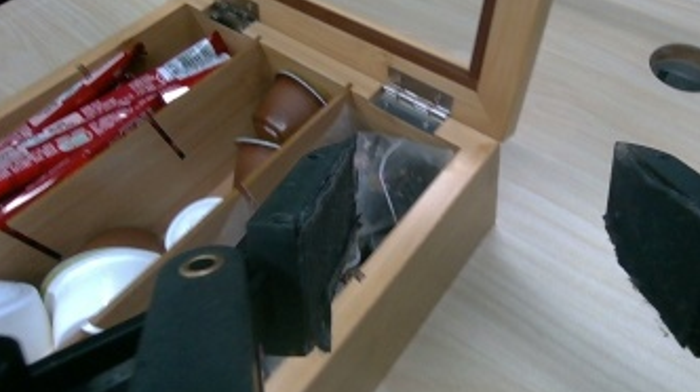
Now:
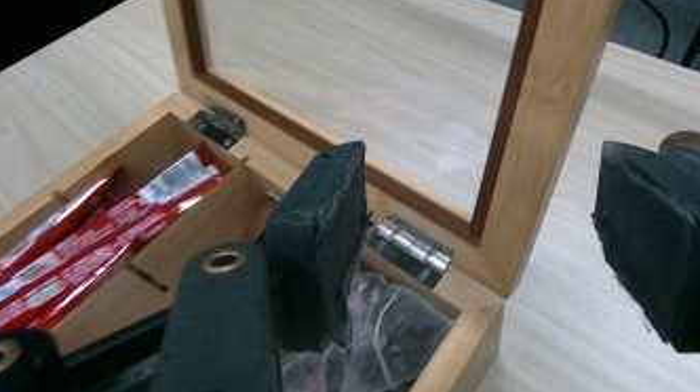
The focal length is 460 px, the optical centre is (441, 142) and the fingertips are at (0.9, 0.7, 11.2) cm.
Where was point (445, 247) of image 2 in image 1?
[445, 97]
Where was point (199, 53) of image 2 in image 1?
out of view
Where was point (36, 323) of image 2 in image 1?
[68, 162]
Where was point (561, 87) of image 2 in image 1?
out of view
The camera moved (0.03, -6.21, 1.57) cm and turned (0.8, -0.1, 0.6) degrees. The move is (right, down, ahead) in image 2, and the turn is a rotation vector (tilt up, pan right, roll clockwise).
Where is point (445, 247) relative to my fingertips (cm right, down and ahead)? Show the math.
Same point in image 1: (445, 97)
Lens distortion: small
Corrected for the turn = (445, 97) rotated by (-0.8, 0.1, -0.6) degrees = (445, 103)
Parallax in y = 103 - 247 = -144 px
Pixels from centre = 103 - 142 = -39 px
Depth = (focal length * move down - pixels from centre * move ahead) / parallax = (460 * (-6.21) - (-39) * 1.57) / (-144) = (-2856.6 - (-61.23)) / (-144) = -2795.37 / (-144) = 19.4 cm
Right of the camera = (x - centre x) * depth / focal length = (445 - 441) * 19.4 / 460 = 0.2 cm
Down from the camera = (y - centre y) * depth / focal length = (247 - 142) * 19.4 / 460 = 4.4 cm
From the fingertips = (right, down, depth) - fingertips = (0.2, 4.4, 19.4) - (0.9, 0.7, 11.2) = (-0.7, 3.7, 8.2) cm
Would closing now pinch that exact spot? no
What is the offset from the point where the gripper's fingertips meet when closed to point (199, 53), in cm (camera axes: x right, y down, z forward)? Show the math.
Same point in image 1: out of view, so can't triangulate
Depth ~ 25.5 cm
Right of the camera ~ -13.6 cm
Down from the camera ~ -5.0 cm
From the fingertips = (right, down, depth) - fingertips = (-13.6, -5.0, 25.5) - (0.9, 0.7, 11.2) = (-14.5, -5.7, 14.3) cm
Would closing now pinch that exact spot? no
